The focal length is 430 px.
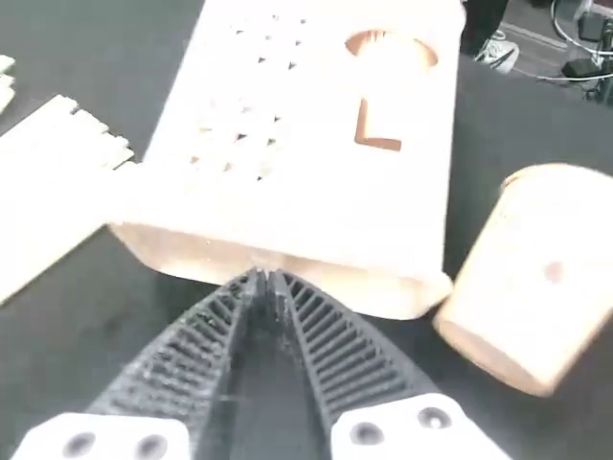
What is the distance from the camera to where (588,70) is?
4.791 ft

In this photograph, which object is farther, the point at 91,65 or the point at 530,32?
the point at 530,32

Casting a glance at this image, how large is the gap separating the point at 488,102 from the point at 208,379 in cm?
29.6

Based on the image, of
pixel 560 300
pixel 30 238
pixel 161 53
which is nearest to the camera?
pixel 560 300

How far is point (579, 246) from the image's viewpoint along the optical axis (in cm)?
18.6

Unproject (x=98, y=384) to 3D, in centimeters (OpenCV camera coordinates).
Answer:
(-10.3, 8.1, 22.2)

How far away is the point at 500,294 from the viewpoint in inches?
7.52

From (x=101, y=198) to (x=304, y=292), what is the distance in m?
0.19

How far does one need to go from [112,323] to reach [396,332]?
0.505ft

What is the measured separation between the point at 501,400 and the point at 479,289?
0.234 feet

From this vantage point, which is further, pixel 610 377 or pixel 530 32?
pixel 530 32

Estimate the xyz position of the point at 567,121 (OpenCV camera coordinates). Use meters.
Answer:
(0.188, -0.073, 0.309)

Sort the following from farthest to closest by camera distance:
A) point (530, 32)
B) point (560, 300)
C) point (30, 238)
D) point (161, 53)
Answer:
point (530, 32) → point (161, 53) → point (30, 238) → point (560, 300)

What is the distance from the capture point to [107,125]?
0.29 meters

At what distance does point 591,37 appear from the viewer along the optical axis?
149.8 cm

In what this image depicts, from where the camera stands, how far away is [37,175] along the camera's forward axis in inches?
10.69

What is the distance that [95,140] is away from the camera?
285 millimetres

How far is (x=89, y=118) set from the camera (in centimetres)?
29.3

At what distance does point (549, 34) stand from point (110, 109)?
169.3 centimetres

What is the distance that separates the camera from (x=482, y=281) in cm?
19.8

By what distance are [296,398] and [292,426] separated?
0.044ft

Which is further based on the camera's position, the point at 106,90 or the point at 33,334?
the point at 106,90

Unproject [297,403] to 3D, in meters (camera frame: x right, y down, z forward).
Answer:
(-0.002, 0.091, 0.220)
